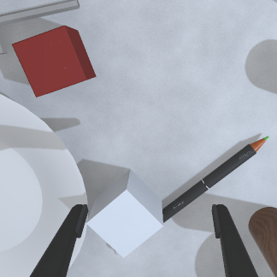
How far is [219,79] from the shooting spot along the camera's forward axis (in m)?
0.201

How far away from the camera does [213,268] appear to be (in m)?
0.243

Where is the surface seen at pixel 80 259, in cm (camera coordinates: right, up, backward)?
(-4.7, -9.9, -24.5)

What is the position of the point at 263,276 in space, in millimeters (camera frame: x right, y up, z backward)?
(109, -119, -243)

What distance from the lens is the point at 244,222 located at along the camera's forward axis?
230 mm

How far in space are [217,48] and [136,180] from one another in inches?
4.36

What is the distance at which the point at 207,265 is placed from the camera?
0.242m

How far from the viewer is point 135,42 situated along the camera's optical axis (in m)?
0.197

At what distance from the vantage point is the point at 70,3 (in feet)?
0.617

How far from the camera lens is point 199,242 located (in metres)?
0.237

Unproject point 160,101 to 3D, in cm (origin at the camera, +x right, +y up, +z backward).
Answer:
(1.6, 2.7, -20.7)

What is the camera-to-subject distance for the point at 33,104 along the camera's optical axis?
0.212 m

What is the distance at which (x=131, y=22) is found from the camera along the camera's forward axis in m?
0.194
